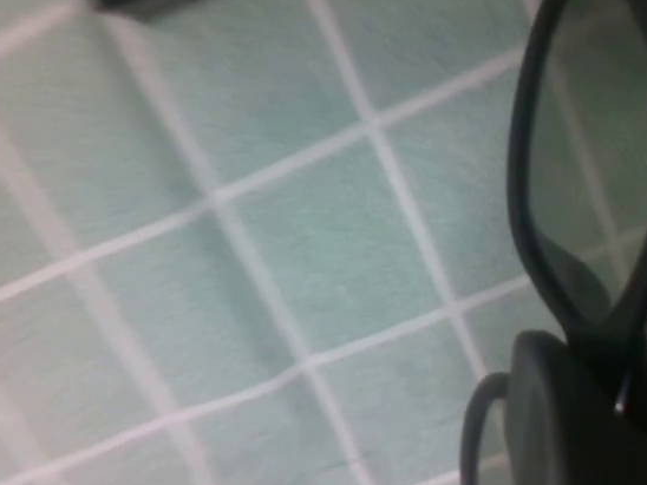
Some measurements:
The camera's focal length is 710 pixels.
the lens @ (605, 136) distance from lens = 163 mm.
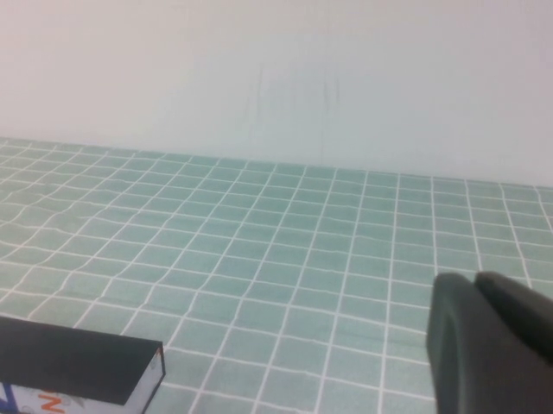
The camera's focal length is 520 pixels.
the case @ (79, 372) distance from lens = 407 mm.
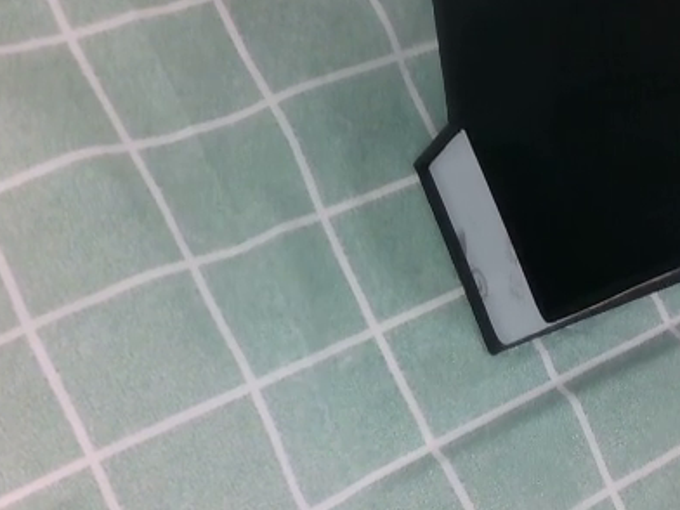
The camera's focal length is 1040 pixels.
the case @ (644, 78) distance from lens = 297 mm.
